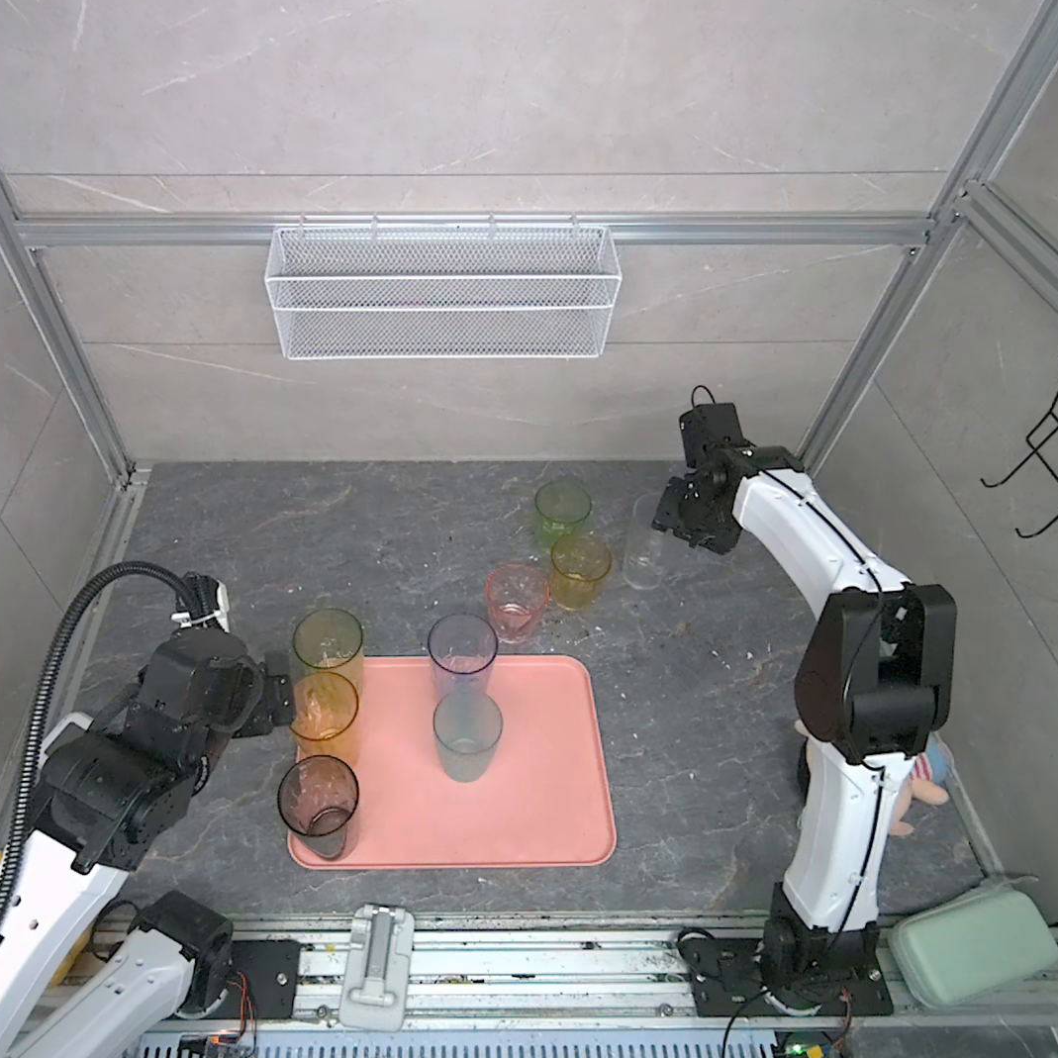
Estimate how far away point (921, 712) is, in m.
0.556
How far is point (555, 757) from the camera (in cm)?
90.3
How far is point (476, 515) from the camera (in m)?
1.174
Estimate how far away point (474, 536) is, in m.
1.139
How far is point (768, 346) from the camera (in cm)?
111.2
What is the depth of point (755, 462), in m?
0.716
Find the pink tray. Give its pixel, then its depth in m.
(547, 798), 0.902 m
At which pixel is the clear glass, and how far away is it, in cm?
(644, 558), 101.7 cm
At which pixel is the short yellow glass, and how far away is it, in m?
(576, 559), 1.042 m
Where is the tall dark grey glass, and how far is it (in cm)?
(318, 806), 83.4 cm
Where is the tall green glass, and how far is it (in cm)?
(319, 637), 87.5 cm
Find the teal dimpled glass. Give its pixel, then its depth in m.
(467, 726), 0.908 m
